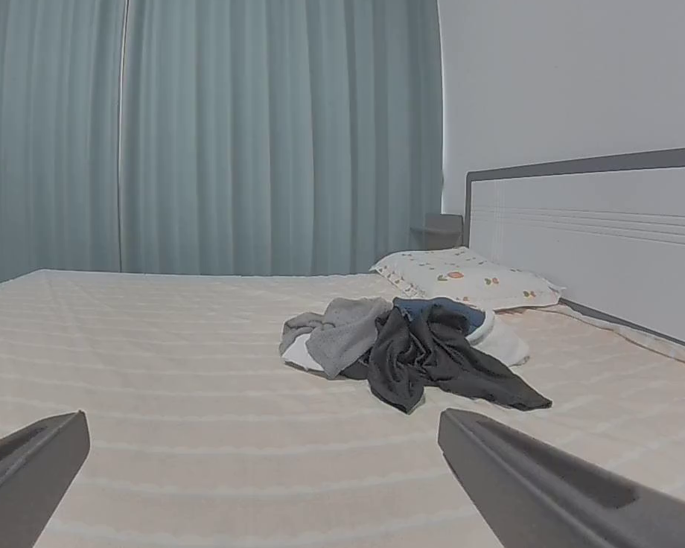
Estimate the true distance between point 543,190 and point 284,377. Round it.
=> The actual distance between point 543,190 and point 284,377 is close to 4 feet.
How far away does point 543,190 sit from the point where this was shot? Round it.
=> In camera coordinates, point 543,190 has a depth of 4 feet.
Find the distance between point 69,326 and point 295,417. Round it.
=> The straight-line distance between point 69,326 and point 295,417 is 2 feet.
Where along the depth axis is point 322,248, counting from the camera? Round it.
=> The estimated depth of point 322,248 from the camera is 6 feet.
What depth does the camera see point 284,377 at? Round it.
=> The camera's distance to point 284,377 comes out to 2 feet.
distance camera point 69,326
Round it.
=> The camera is separated from point 69,326 by 3 feet.
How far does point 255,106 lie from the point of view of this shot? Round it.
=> The estimated depth of point 255,106 from the camera is 6 feet.
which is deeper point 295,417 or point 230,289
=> Of the two, point 295,417 and point 230,289, the farther is point 230,289.
